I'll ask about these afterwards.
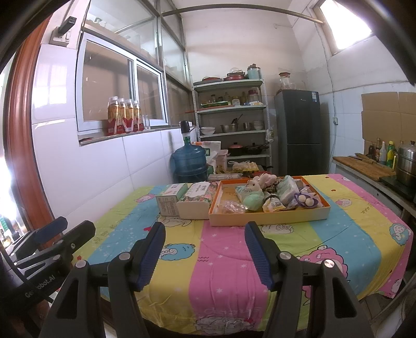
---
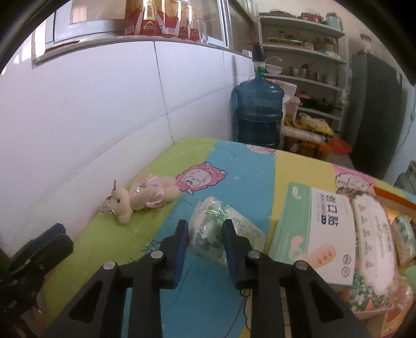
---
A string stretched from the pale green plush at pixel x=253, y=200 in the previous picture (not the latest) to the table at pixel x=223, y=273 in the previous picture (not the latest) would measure 7.9 in.
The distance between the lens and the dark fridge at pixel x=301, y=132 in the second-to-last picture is 69.0 in.
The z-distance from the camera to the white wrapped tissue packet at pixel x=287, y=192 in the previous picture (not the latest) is 14.3 in.
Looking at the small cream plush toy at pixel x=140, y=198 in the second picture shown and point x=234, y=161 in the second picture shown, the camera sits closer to the small cream plush toy at pixel x=140, y=198 in the second picture shown.
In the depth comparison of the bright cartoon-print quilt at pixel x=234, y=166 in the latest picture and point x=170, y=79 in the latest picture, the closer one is the bright cartoon-print quilt at pixel x=234, y=166 in the latest picture.
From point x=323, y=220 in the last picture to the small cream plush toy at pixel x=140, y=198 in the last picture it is 8.2 in.
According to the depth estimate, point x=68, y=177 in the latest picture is 6.9 in from the camera.
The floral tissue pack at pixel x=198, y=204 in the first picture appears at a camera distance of 15.3 in.
